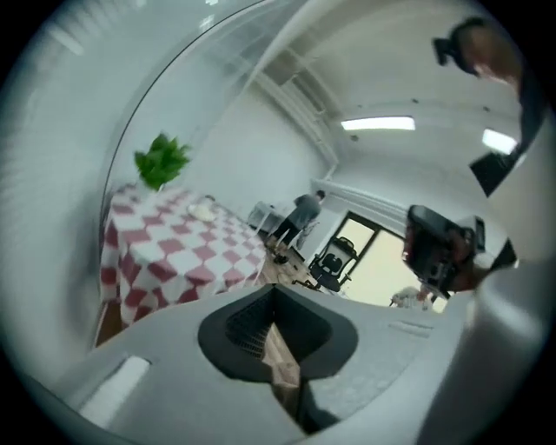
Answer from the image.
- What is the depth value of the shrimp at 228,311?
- The camera can't see the shrimp from here.
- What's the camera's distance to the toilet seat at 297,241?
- This photo doesn't show any toilet seat.
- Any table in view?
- Yes
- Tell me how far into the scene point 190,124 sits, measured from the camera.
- 85.4 cm
